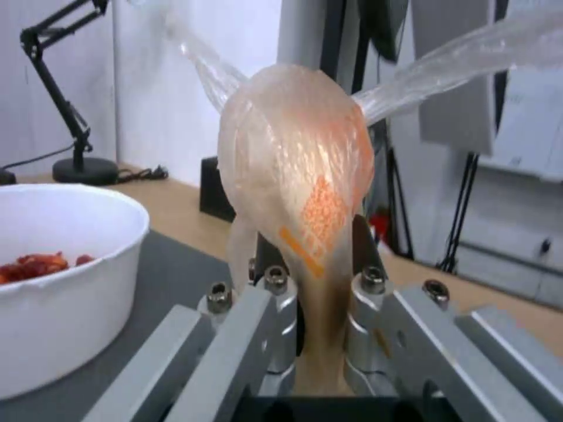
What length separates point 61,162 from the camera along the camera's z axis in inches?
28.66

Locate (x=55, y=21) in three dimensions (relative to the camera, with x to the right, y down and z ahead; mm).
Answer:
(-544, -342, 673)

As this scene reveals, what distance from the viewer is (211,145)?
2.538 ft

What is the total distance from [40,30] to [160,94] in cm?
27.8

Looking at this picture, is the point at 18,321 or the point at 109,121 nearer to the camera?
the point at 18,321

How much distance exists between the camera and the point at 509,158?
2.090 meters

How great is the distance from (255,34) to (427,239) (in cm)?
242.6

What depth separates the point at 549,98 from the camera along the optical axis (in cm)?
195.7

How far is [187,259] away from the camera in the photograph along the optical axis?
1.588 feet

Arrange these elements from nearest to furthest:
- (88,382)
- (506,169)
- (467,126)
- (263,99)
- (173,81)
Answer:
(263,99) → (88,382) → (173,81) → (467,126) → (506,169)

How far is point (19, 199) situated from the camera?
0.361 m

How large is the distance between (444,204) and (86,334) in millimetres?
2746

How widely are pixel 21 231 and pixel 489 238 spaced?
2.885m

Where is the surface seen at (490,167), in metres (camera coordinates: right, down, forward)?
(1.567, -0.256, 2.147)

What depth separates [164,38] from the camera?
77.9 cm

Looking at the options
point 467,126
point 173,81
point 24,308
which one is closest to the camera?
point 24,308

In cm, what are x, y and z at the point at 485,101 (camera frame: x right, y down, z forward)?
(89.1, -36.8, 125.2)

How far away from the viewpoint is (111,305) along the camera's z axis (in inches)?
11.40

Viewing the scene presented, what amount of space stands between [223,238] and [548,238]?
8.950 ft

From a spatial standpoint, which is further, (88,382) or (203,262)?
(203,262)

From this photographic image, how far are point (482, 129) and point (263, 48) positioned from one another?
1157 mm

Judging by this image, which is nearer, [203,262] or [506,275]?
[203,262]

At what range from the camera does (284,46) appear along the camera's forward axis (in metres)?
0.695
